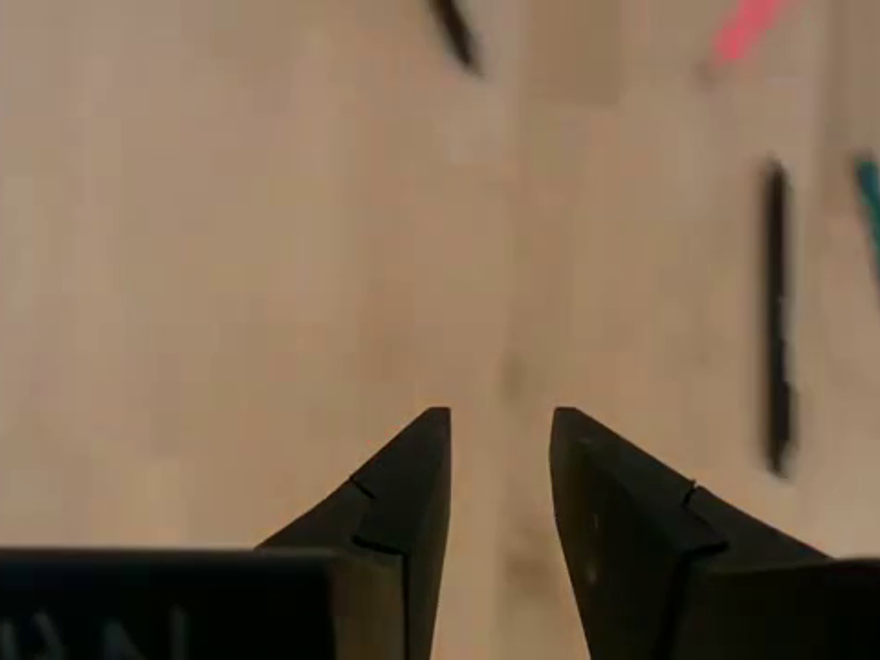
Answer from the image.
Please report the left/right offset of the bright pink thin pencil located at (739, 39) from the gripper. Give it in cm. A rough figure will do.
The sideways correction needed to align the end effector with the bright pink thin pencil located at (739, 39) is 12 cm to the right.
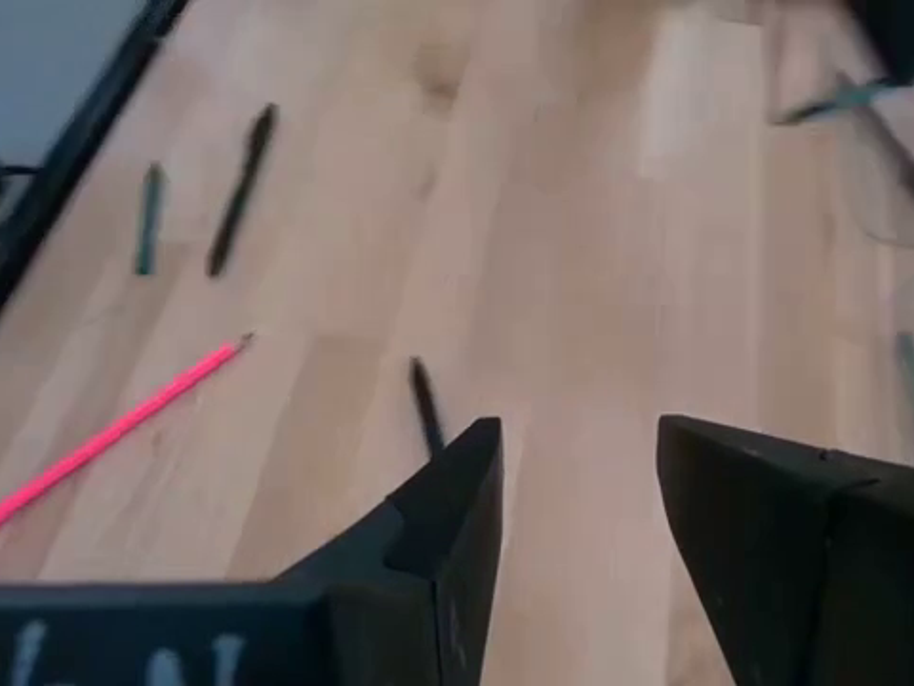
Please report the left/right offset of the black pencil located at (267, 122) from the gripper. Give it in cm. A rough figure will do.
The sideways correction needed to align the end effector with the black pencil located at (267, 122) is 20 cm to the left.
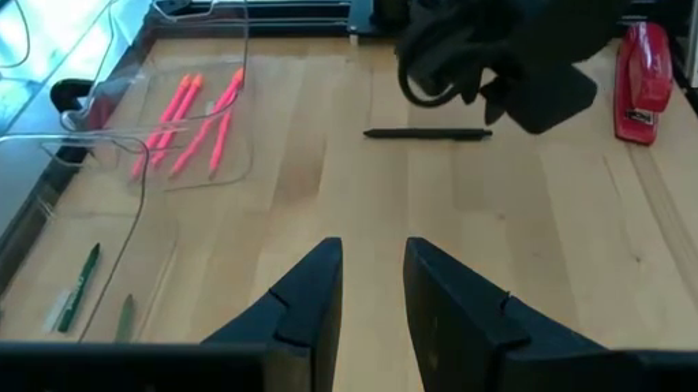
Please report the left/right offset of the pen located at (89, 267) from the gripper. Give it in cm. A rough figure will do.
The sideways correction needed to align the end effector with the pen located at (89, 267) is 25 cm to the left.
